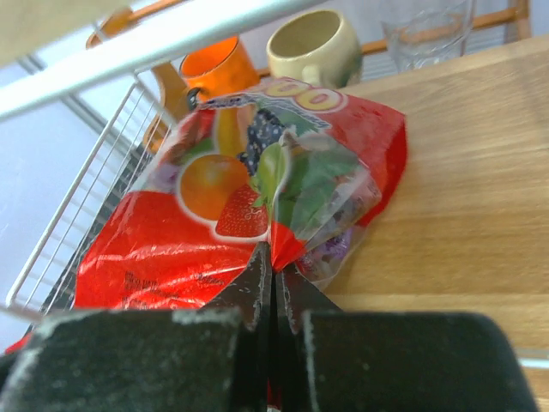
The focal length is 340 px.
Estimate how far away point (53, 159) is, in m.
0.741
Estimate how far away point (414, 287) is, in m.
0.156
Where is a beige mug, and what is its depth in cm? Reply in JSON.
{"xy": [315, 51], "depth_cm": 32.1}
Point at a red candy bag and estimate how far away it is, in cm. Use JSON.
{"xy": [285, 162], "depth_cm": 13.5}
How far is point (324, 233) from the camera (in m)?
0.125
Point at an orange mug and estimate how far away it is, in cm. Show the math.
Location: (220, 69)
Edge pixels: (187, 83), (249, 58)
Span in pixels = sqrt((249 - 187)**2 + (83 - 58)**2) = 67 px
Actual span ~ 8.5 cm
Distance = focal length * actual span / span in pixels = 340 * 8.5 / 67 = 43.1 cm
